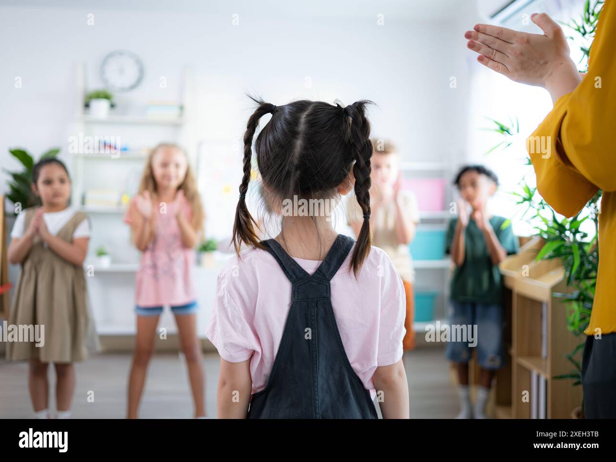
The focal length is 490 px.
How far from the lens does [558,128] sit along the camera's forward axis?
2.20ft

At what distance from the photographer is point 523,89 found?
2904 millimetres

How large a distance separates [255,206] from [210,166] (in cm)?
319

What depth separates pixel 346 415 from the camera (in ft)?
2.74

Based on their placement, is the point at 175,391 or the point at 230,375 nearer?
the point at 230,375

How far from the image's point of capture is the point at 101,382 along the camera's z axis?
3076 mm

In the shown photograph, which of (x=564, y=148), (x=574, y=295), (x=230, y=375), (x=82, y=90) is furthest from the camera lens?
(x=82, y=90)

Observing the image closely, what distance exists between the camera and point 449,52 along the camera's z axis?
4151 mm

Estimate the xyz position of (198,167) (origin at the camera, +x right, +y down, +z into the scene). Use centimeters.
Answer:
(-89, -52, 403)

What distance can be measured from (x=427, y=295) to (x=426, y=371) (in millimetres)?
647

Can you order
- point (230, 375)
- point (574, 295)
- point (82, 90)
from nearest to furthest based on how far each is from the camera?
1. point (230, 375)
2. point (574, 295)
3. point (82, 90)

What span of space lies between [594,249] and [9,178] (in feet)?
13.0

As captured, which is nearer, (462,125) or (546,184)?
(546,184)

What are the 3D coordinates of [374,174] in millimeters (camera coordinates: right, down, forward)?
(335, -285, 2474)

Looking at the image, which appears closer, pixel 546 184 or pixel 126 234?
pixel 546 184

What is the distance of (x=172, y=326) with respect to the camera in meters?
3.72

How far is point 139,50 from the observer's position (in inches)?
156

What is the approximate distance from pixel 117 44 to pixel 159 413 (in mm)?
2914

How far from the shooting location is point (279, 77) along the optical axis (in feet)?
13.4

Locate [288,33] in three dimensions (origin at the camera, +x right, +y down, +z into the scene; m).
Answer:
(-0.16, -1.63, 4.07)

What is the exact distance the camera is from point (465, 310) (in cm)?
243

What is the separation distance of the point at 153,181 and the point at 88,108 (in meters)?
1.88

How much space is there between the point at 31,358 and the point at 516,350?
2127 millimetres
